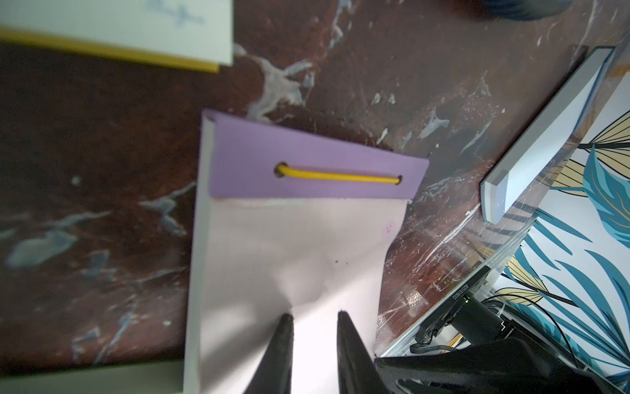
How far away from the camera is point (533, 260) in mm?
566

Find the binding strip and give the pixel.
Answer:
[314, 161]

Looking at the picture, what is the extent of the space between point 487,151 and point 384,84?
0.474 ft

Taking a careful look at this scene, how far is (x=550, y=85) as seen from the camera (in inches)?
7.37

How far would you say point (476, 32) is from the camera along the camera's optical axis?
0.346ft

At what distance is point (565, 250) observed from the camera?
0.50m

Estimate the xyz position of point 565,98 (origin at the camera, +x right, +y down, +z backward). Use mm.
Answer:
(221, -80, -193)

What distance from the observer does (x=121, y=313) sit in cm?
7.4

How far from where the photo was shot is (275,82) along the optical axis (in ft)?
0.22

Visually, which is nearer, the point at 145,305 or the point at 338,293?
the point at 145,305

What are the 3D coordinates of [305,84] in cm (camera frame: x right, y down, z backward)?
(-0.3, -3.4, -7.2)

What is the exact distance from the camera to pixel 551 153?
241 mm

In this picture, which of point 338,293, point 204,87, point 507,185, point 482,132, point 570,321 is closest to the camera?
point 204,87

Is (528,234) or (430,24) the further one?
(528,234)

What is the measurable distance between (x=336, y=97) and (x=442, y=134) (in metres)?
0.09

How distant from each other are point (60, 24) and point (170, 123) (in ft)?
0.08

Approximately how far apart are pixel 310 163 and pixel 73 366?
0.10 m

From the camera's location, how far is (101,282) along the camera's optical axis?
0.07m

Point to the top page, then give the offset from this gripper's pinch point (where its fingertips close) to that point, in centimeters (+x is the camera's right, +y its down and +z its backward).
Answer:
[300, 246], offset (-0.5, -3.3, 1.4)
